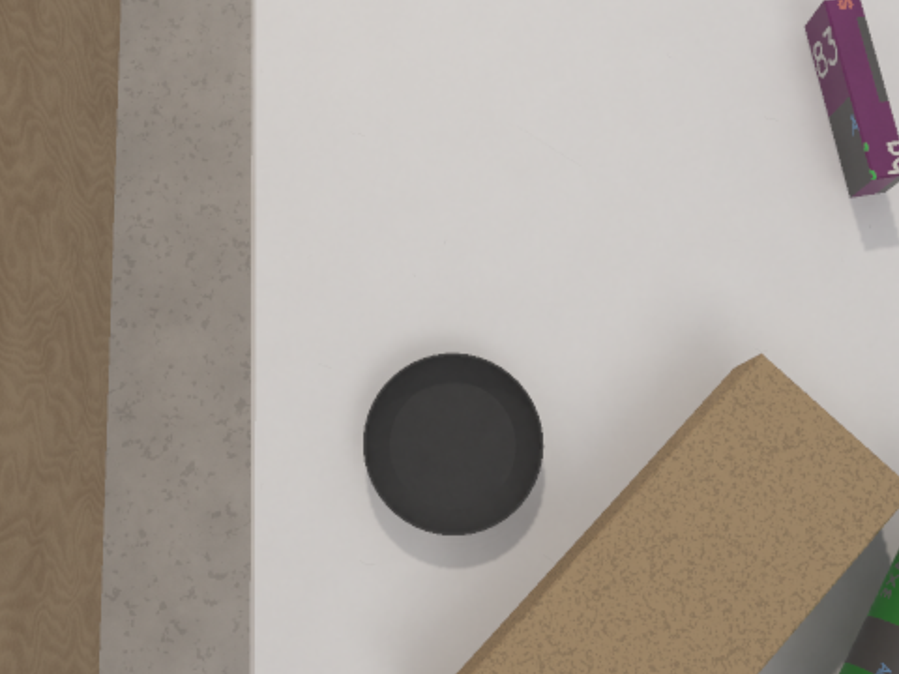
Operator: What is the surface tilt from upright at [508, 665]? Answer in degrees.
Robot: 90
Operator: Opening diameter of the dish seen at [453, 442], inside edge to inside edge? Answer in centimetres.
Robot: 6.5
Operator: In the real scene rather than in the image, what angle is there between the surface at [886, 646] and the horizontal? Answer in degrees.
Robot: 62
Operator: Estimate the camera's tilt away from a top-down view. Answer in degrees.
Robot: 10
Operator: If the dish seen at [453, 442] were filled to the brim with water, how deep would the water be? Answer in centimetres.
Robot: 1.0
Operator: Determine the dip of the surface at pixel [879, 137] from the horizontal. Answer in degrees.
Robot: 0
